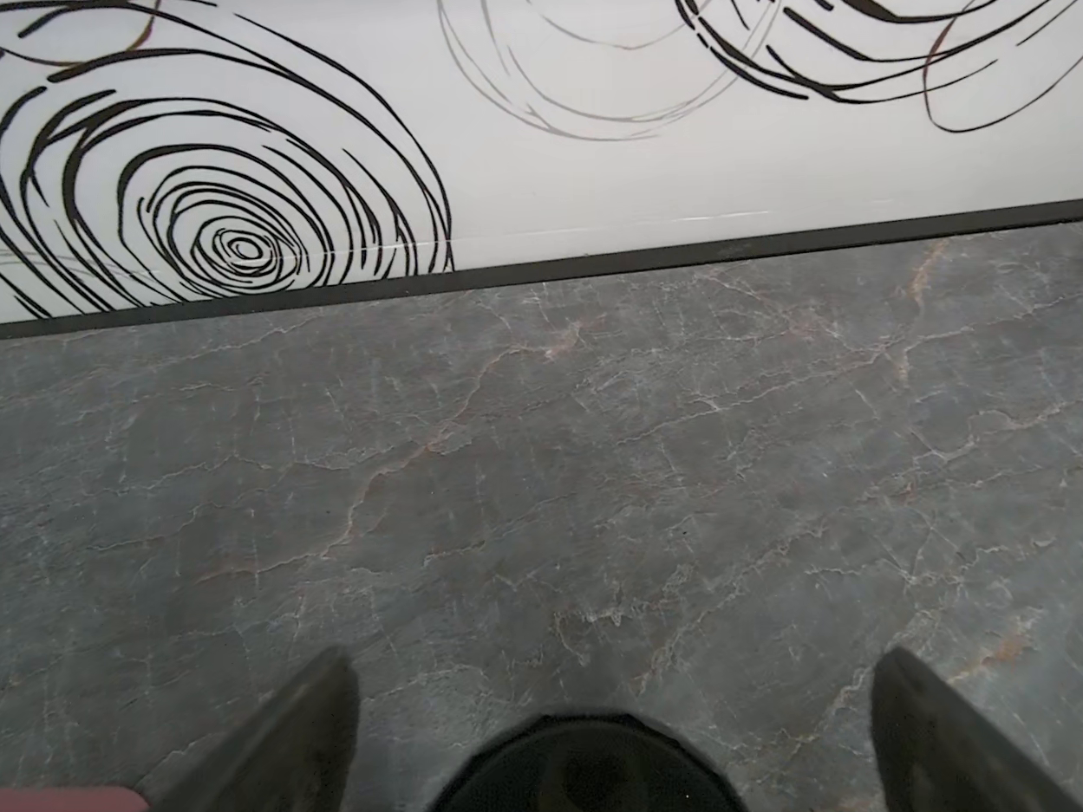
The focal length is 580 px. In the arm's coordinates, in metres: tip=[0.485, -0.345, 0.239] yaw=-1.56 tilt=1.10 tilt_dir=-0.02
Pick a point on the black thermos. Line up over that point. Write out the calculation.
Black thermos: at (582, 793)
Going straight down, the gripper lands at: (592, 748)
Offset right in the picture ~ -0.005 m
Offset up in the picture ~ -0.016 m
Picture right, in the arm's axes = (cos(yaw), sin(yaw)) = (cos(-1.56), sin(-1.56)) = (0.011, -1.000)
Picture up, in the arm's axes = (-sin(yaw), cos(yaw)) = (1.000, 0.011)
Move = offset right * picture right + offset up * picture up = -0.005 * (0.011, -1.000) + (-0.016) * (1.000, 0.011) = (-0.016, 0.005) m
Target = tip + move = (0.485, -0.345) + (-0.016, 0.005) = (0.469, -0.340) m
Distance to move = sqrt((-0.016)**2 + 0.005**2) = 0.017 m
Lined up already (within 0.02 m)? 0.017 < 0.02, so yes
